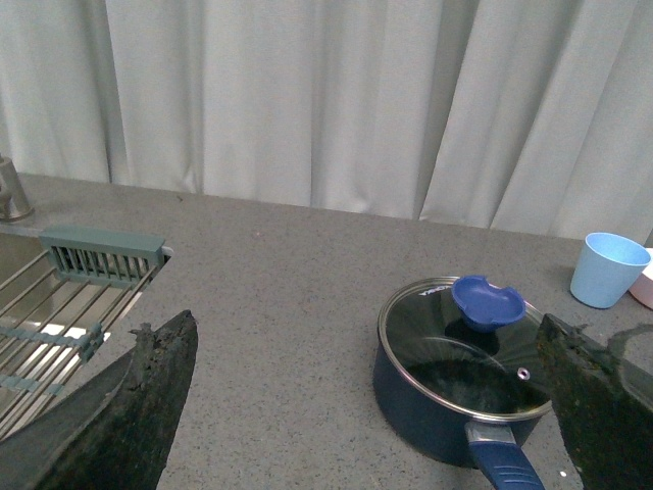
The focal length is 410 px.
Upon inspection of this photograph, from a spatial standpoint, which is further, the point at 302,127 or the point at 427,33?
the point at 302,127

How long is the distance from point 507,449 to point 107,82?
0.761 metres

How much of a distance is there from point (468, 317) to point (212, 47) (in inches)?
20.92

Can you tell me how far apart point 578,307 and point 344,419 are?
0.376 m

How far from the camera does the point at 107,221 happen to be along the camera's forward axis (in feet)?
2.180

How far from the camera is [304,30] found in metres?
0.576

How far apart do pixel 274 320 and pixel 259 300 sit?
0.042 m

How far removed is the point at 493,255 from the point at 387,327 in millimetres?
342

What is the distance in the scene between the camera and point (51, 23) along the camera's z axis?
0.615 metres

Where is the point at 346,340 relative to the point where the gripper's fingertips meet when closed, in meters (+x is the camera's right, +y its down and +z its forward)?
(0.013, 0.084, 0.369)

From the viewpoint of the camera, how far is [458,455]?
0.337 metres

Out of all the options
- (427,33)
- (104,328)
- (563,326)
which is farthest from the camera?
(427,33)

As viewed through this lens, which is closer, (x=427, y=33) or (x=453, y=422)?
(x=453, y=422)

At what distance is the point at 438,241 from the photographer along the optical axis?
0.668m

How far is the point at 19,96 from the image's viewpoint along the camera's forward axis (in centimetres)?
69.4

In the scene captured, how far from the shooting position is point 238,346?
1.488 feet

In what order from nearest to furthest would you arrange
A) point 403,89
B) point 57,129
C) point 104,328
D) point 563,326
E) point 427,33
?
point 563,326 < point 104,328 < point 427,33 < point 403,89 < point 57,129

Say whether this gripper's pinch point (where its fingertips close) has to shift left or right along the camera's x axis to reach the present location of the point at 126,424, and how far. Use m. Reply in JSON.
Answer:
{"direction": "left", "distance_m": 0.045}

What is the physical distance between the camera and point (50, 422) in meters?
0.064

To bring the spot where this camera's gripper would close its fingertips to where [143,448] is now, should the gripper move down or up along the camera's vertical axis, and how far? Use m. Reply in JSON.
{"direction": "down", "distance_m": 0.019}

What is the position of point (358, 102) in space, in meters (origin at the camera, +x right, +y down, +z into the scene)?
(0.051, -0.230, 0.628)

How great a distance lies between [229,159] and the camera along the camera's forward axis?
70.8 centimetres

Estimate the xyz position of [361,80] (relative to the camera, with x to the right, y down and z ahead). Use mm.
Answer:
(54, -257, 609)

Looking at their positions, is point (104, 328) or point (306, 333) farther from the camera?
point (104, 328)

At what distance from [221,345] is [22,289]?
0.381 m

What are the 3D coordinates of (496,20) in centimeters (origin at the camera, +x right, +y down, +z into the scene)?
(22.3, -30.1, 52.7)

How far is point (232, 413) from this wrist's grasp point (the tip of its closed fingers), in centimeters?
32.6
